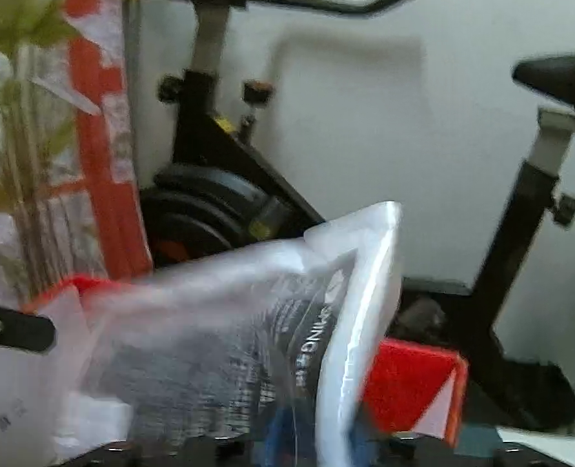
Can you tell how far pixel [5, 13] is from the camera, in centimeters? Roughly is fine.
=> 50 centimeters
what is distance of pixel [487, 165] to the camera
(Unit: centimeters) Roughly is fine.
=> 93 centimeters
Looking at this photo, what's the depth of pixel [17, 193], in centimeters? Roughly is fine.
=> 58 centimeters
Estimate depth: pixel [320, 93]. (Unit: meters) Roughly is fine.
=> 1.02 meters
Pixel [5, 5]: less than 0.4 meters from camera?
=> Nope
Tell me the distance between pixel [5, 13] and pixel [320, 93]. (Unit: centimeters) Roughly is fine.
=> 68 centimeters
